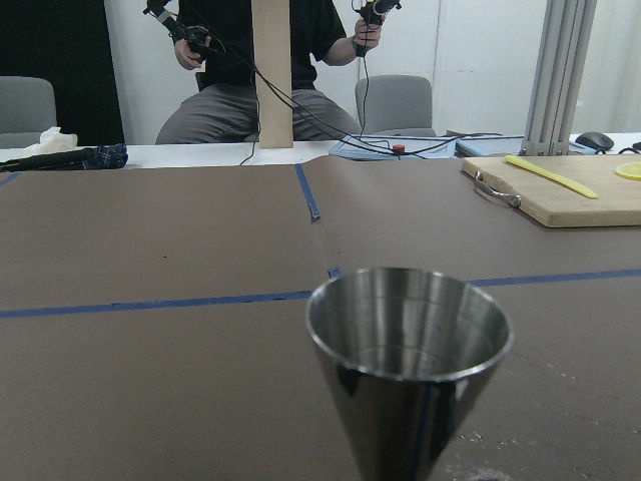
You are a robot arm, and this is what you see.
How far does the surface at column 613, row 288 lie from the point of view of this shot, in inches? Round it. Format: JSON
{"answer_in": 14}
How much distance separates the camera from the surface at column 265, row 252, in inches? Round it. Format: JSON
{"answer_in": 17}
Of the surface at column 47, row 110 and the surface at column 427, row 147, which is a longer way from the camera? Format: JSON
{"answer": "surface at column 47, row 110"}
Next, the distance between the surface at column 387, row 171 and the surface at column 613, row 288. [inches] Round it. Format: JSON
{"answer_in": 15}
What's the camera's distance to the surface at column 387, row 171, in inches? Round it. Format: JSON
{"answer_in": 27}
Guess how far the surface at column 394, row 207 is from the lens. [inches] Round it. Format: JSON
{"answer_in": 21}
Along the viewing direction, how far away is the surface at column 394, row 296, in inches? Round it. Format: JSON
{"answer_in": 5}
